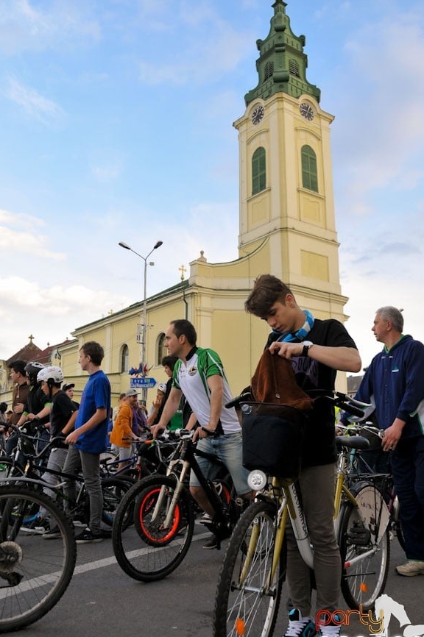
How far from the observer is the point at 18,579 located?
3062mm

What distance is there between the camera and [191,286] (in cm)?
3588

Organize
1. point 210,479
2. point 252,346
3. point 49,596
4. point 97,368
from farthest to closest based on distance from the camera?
1. point 252,346
2. point 97,368
3. point 210,479
4. point 49,596

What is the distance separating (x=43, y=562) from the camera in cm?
320

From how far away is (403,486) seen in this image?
4.34 m

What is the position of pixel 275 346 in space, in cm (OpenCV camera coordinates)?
(31, 14, 268)

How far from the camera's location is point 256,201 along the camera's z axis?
38971mm

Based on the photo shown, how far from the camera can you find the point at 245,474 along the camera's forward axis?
15.7ft

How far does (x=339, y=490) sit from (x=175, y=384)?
2.38 m

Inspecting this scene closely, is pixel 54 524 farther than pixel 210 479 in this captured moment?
No

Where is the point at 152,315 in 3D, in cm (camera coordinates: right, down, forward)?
(-448, -25, 4045)

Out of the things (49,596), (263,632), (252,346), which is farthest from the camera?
(252,346)

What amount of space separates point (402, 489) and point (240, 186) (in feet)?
123

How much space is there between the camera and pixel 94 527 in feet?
17.9

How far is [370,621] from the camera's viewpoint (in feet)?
10.7

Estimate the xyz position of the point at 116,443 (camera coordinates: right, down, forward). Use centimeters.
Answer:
(-171, 224, 971)

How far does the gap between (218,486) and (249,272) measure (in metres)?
32.9

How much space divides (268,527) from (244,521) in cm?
22

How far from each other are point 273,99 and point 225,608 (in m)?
40.5

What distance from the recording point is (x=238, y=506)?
15.8 ft

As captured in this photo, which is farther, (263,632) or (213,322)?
(213,322)

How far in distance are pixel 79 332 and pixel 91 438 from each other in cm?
4632

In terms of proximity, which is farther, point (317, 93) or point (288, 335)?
point (317, 93)
